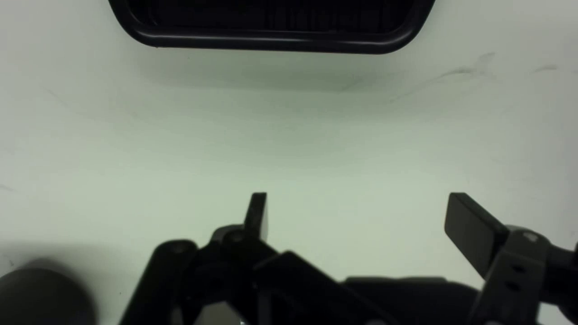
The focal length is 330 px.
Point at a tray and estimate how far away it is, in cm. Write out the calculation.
Position in the image: (271, 40)
Endpoints: (121, 27), (422, 27)
Size in the image = 422 - 121 = 301 px
Actual size ≈ 22.9 cm
Distance = focal length * actual size / size in the image = 330 * 22.9 / 301 = 25.1 cm
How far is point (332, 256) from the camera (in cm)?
31.4
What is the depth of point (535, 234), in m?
0.117
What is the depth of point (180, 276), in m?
0.095
